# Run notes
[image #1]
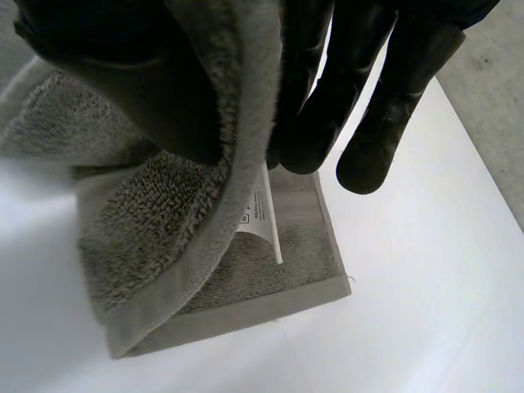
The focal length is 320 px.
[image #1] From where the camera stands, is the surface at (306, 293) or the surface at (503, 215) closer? the surface at (306, 293)
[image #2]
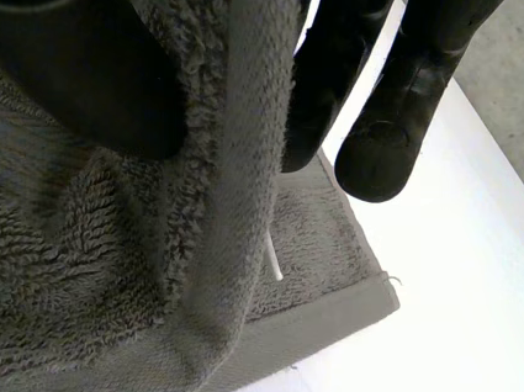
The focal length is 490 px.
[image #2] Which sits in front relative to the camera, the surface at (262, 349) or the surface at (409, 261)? It's the surface at (262, 349).
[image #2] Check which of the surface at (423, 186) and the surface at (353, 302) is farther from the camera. The surface at (423, 186) is farther.
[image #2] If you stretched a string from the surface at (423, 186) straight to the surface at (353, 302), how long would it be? Looks like 16.6 centimeters.
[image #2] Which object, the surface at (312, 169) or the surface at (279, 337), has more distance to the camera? It would be the surface at (312, 169).
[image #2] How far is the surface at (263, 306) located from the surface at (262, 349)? approx 1.6 centimeters
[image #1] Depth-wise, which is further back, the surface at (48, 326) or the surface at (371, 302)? It would be the surface at (371, 302).
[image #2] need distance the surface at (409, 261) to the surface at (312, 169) I'd say 9.2 centimeters.
